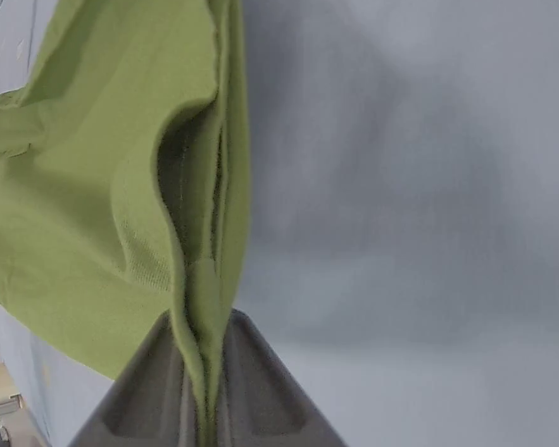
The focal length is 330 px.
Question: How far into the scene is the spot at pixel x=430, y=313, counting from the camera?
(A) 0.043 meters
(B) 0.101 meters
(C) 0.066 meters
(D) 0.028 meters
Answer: (B)

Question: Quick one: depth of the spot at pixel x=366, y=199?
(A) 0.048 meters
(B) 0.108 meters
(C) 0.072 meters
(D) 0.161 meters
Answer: (B)

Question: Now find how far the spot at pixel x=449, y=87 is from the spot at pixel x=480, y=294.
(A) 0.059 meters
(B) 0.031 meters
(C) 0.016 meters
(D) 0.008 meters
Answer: (A)

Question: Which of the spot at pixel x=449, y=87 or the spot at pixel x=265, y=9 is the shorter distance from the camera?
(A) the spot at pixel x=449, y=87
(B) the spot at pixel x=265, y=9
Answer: (A)

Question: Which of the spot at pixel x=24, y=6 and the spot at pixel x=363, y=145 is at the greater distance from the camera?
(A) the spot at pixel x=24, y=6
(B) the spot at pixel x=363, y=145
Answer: (A)

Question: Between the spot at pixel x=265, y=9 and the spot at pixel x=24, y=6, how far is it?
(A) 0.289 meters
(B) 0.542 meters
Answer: (B)

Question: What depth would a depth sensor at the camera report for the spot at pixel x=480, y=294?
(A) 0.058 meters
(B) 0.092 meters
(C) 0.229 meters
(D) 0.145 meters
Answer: (B)

